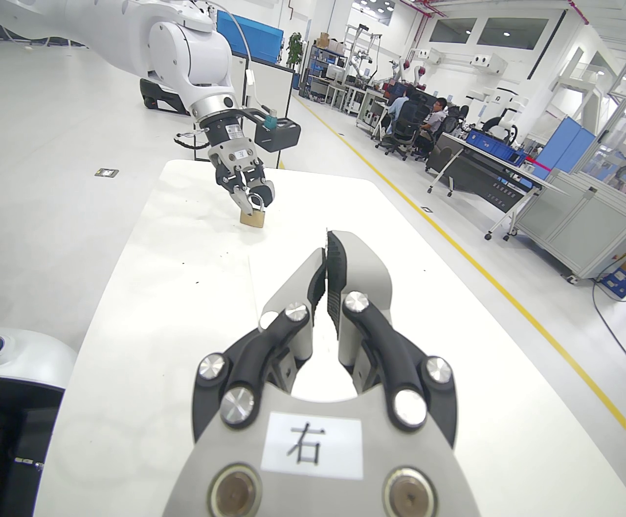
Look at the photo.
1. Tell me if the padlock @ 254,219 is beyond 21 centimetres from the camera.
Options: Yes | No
Yes
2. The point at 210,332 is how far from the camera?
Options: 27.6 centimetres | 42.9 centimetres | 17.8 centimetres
27.6 centimetres
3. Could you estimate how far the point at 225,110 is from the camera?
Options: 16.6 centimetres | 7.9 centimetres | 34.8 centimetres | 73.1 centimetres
34.8 centimetres
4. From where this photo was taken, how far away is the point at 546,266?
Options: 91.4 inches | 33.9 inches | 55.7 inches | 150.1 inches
91.4 inches
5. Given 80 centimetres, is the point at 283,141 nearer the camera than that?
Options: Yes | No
Yes
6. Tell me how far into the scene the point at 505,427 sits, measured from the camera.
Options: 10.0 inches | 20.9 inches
10.0 inches
